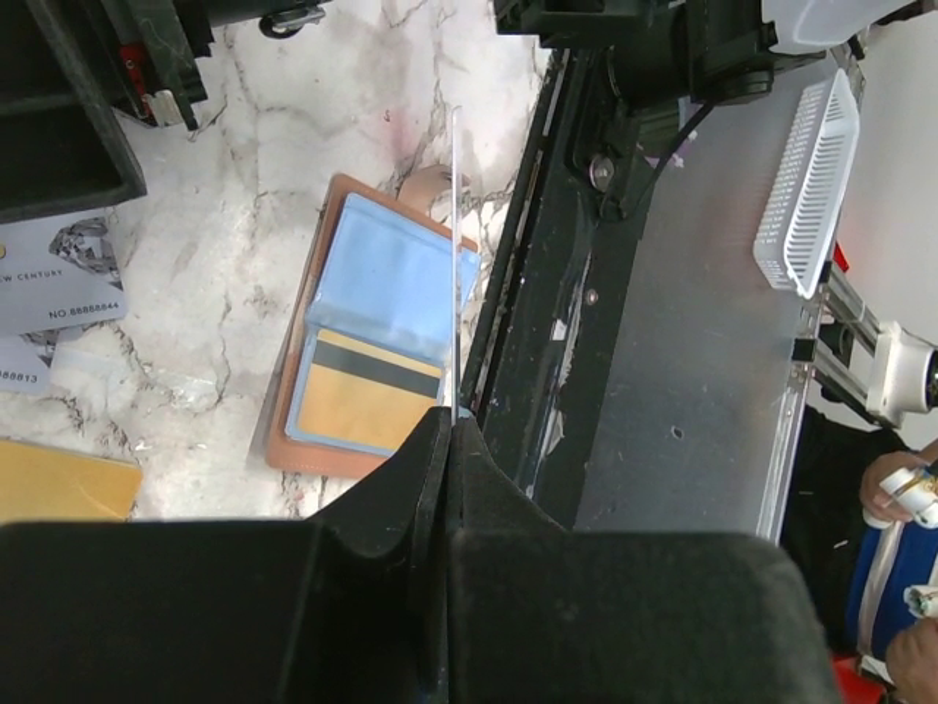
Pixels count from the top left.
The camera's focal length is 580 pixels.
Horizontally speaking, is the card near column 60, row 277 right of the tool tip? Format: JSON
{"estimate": false}

